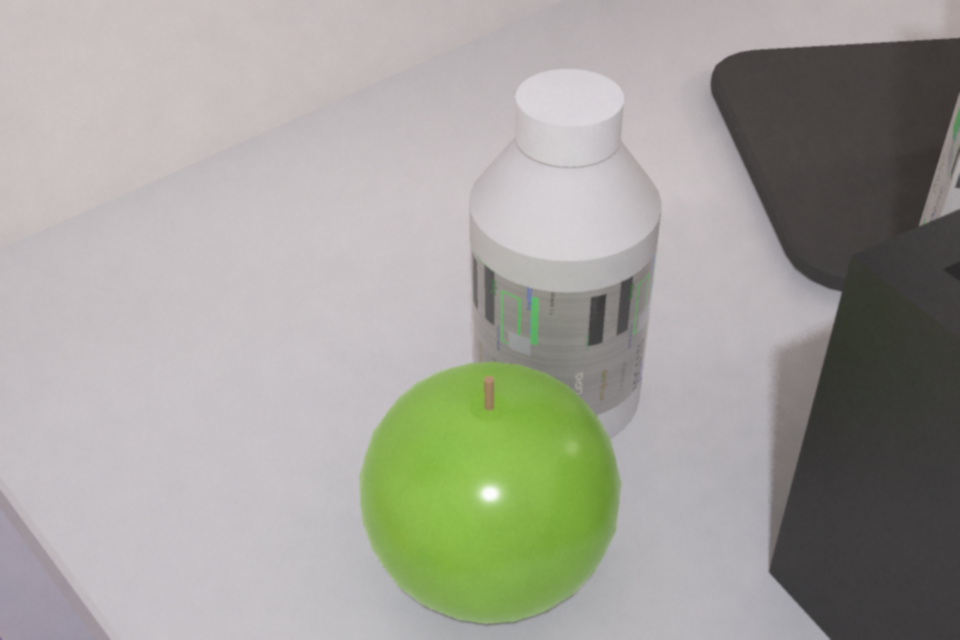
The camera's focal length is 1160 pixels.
which one is more distant pixel (455, 460) or pixel (138, 545) Answer: Pixel (138, 545).
which one is more distant pixel (579, 306) or pixel (860, 213) Answer: Pixel (860, 213).
which one is more distant the bottle at (566, 245) or pixel (855, 250) Answer: Pixel (855, 250).
What is the distance between the camera and pixel (804, 563) in inches? Answer: 12.7 in.
